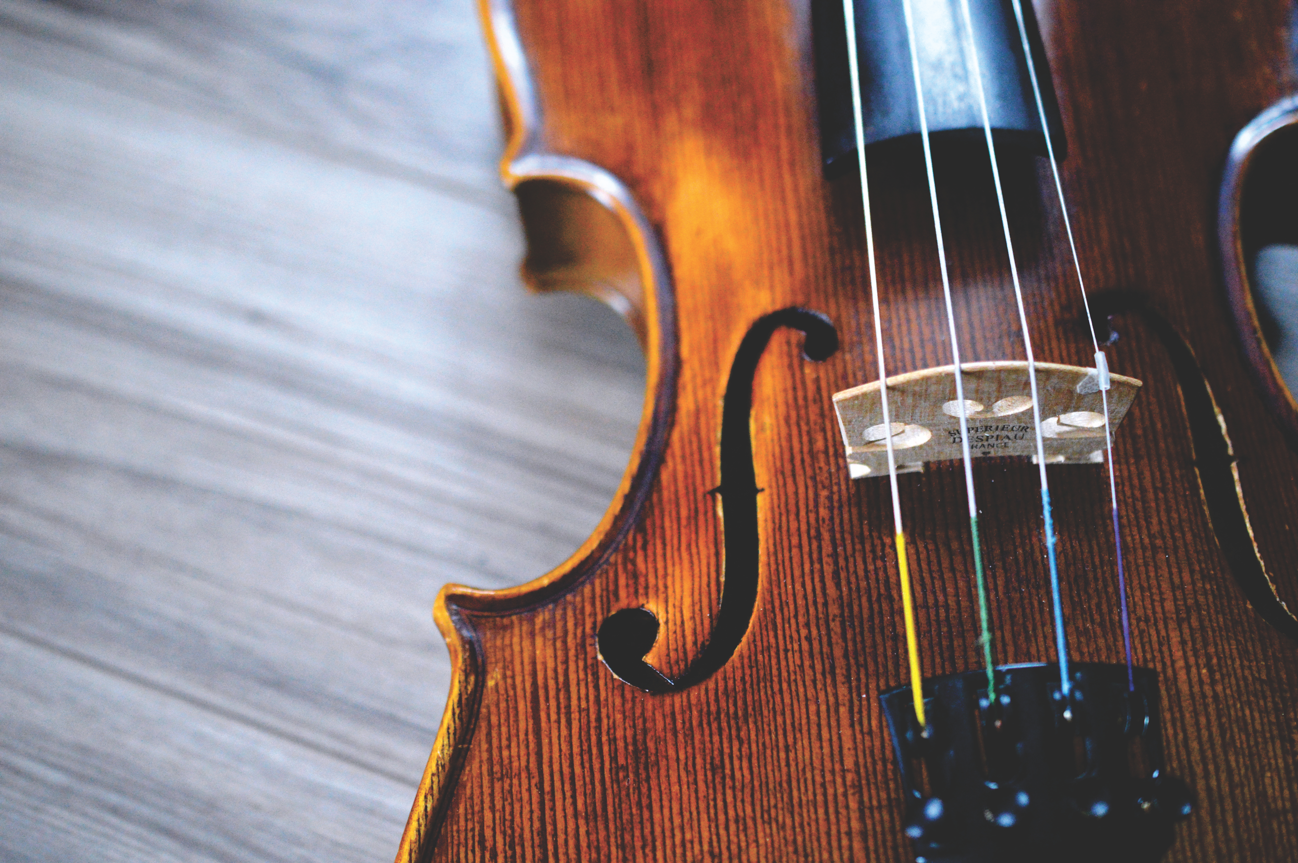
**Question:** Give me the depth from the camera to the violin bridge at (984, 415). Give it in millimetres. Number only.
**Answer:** 157

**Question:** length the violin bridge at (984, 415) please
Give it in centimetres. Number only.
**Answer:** 4.2

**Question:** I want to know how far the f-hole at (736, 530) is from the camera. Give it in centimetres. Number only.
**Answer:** 16.4

